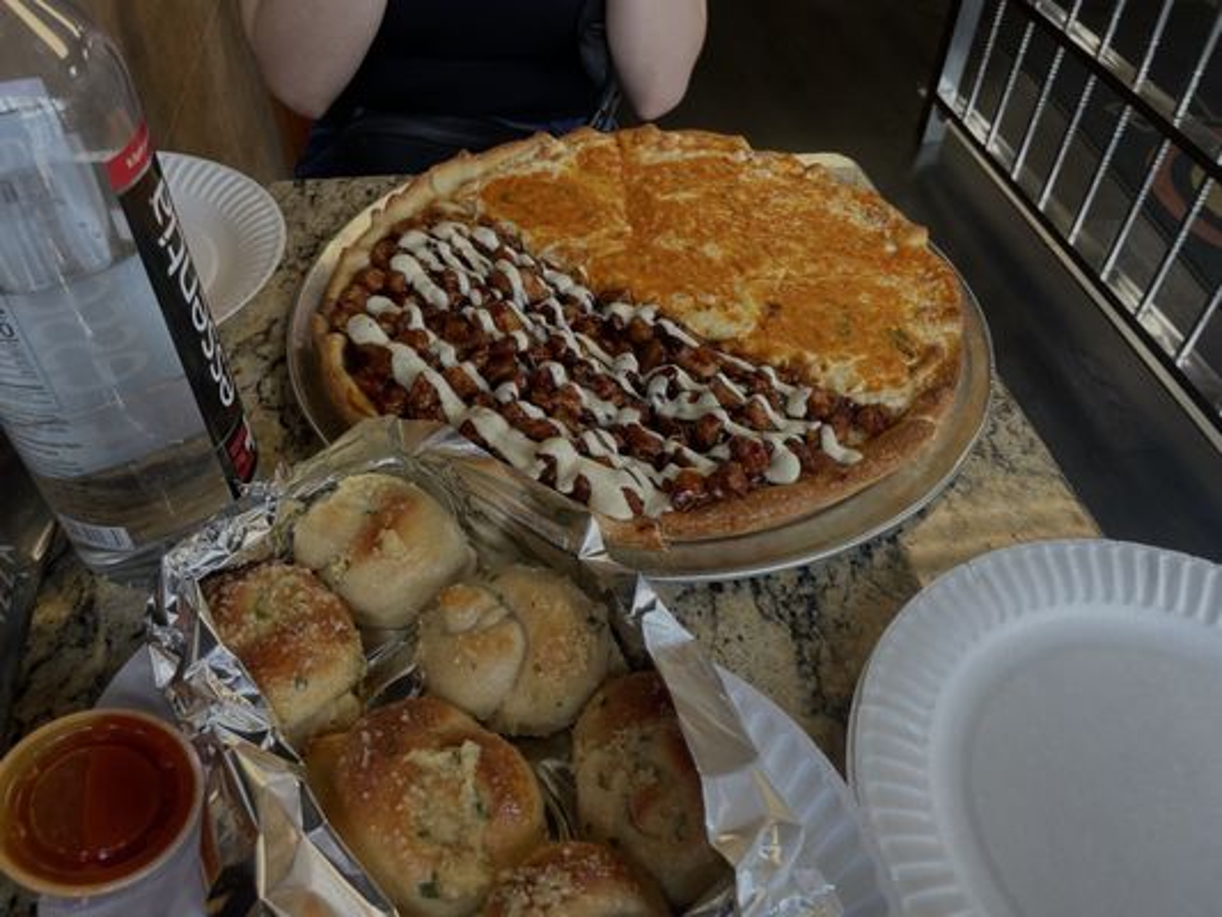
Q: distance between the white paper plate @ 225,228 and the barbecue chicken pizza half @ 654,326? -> 29.3 centimetres
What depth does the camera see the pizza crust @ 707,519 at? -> 89.3 centimetres
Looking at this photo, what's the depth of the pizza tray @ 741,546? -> 89.4 centimetres
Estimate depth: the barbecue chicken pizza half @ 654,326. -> 104.2 centimetres
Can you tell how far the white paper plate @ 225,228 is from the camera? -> 106.9 centimetres
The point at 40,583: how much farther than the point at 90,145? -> 12.2 centimetres
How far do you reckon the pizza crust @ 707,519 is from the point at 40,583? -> 35.9 centimetres
